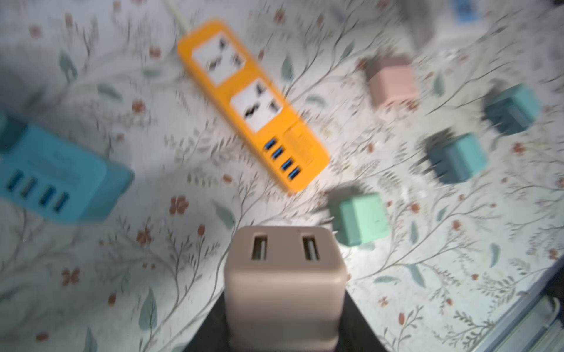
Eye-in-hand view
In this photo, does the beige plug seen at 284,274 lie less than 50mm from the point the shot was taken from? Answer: No
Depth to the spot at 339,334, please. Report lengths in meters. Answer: Around 0.072m
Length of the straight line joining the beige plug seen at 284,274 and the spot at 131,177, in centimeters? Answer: Around 17.7cm
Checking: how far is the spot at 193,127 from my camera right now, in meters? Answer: Around 0.190m
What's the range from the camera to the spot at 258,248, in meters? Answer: Around 0.074m
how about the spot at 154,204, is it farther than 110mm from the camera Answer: Yes
